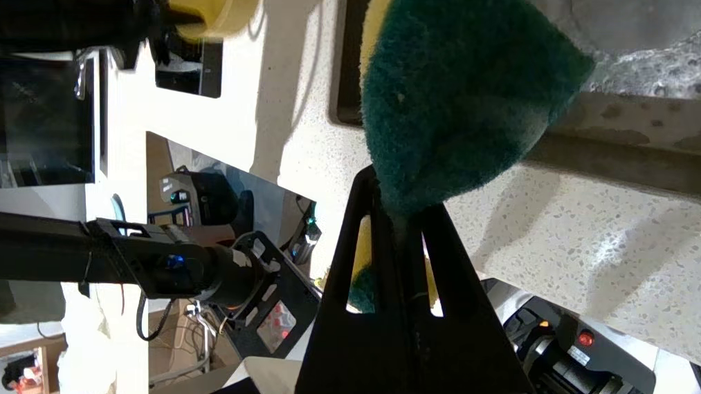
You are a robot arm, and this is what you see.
[request] How far is the spot at column 175, row 259 from me, looking through this camera? Report lengths in centimetres. Just the number.
[reply] 61.7
[request] the camera and the spot at column 99, row 106 less than 310 cm apart? Answer yes or no.
[reply] Yes
[request] Kindly provide the distance between the spot at column 99, row 106 and the spot at column 659, row 93. Report lengths in centimetres. Just the number.
[reply] 147.3
[request] Give me the direct distance from the spot at column 648, row 217 to the spot at column 573, row 388. Report lengths in centimetres. Just the number.
[reply] 86.8
[request] What's the depth of the spot at column 208, row 54 in this frame? Report lengths in centimetres. Just the number.
[reply] 80.8
[request] Distance, the spot at column 208, row 54 to the spot at column 175, row 259? Report lengths in centimetres. Just the number.
[reply] 39.7
[request] What's the distance from my viewpoint to the spot at column 659, row 93? Report lengths in centimetres. Just the number.
[reply] 45.5
